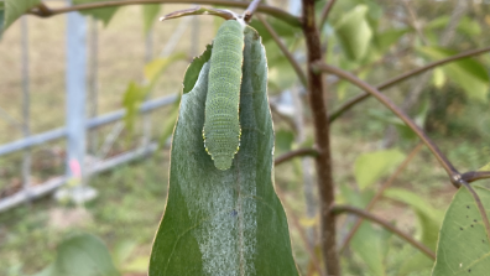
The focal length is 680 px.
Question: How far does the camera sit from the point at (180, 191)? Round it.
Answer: 0.16 m

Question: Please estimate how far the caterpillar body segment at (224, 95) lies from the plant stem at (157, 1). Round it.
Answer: 0.07 m

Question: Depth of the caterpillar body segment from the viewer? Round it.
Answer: 0.16 m

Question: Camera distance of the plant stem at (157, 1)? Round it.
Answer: 0.22 m

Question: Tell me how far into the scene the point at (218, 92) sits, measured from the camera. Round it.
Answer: 0.16 m

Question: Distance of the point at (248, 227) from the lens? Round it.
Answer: 0.16 m

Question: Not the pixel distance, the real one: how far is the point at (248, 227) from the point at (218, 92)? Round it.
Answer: 0.03 m

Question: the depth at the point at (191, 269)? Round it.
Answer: 0.16 m

